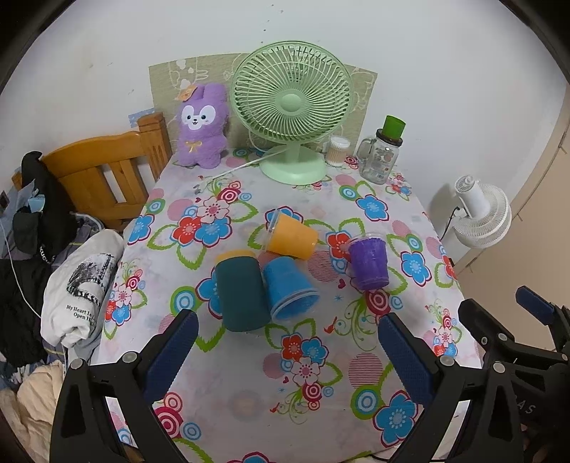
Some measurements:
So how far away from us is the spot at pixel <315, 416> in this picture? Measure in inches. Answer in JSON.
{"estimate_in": 9.2}
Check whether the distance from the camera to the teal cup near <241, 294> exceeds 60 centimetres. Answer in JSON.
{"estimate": false}
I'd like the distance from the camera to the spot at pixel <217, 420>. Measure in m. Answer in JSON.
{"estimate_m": 0.217}
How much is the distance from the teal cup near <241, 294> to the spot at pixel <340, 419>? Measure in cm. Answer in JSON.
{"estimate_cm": 23.1}
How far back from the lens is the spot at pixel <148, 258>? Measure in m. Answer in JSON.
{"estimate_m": 0.350}
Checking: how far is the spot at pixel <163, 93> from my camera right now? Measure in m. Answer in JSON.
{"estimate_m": 0.409}
